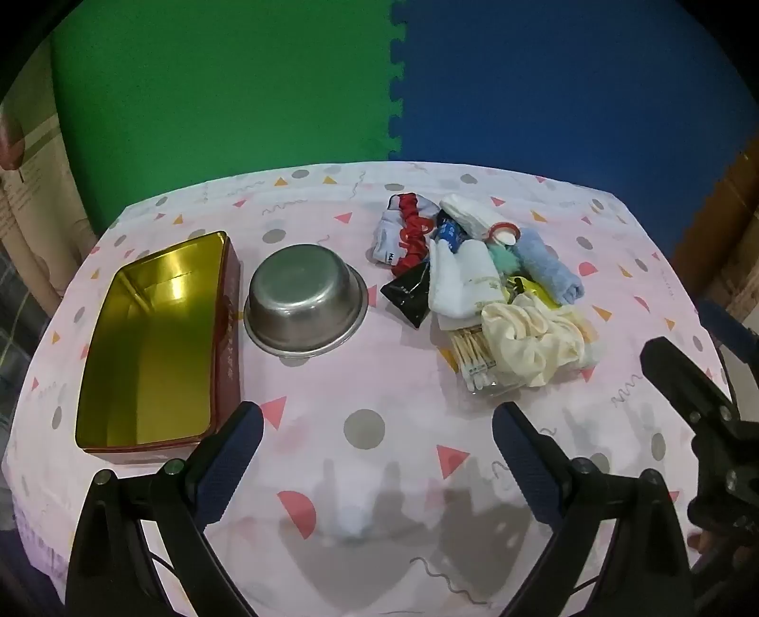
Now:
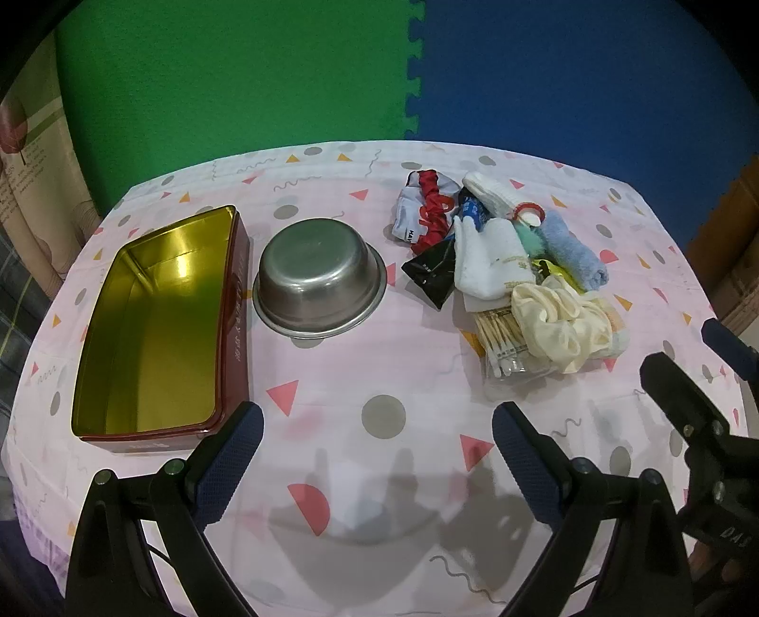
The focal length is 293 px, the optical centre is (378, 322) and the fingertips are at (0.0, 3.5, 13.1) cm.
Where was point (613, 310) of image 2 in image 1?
[587, 322]
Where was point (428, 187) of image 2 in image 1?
[408, 210]
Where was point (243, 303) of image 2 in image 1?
[235, 325]
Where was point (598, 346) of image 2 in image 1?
[566, 360]
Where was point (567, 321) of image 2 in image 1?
[534, 337]
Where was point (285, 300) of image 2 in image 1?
[273, 322]
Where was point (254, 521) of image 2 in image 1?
[247, 528]
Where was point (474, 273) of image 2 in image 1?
[446, 294]
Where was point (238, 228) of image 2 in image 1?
[229, 252]
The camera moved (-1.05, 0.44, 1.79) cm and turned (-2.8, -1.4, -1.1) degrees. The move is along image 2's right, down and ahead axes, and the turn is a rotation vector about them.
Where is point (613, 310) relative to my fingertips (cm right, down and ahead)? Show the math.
Same point in image 1: (587, 322)
Lens distortion: too large to triangulate
Estimated depth ~ 20.6 cm
Right of the camera ~ 21.7 cm
Down from the camera ~ -1.1 cm
Offset = (right, down, depth) - fingertips = (21.7, -1.1, 20.6) - (0.0, 3.5, 13.1) = (21.7, -4.6, 7.5) cm
Between the fingers? no
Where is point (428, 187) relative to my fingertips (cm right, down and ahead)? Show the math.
Same point in image 1: (408, 210)
Lens distortion: too large to triangulate
Estimated depth ~ 30.2 cm
Right of the camera ~ 5.7 cm
Down from the camera ~ -15.2 cm
Offset = (right, down, depth) - fingertips = (5.7, -15.2, 30.2) - (0.0, 3.5, 13.1) = (5.7, -18.7, 17.1) cm
Between the fingers? no
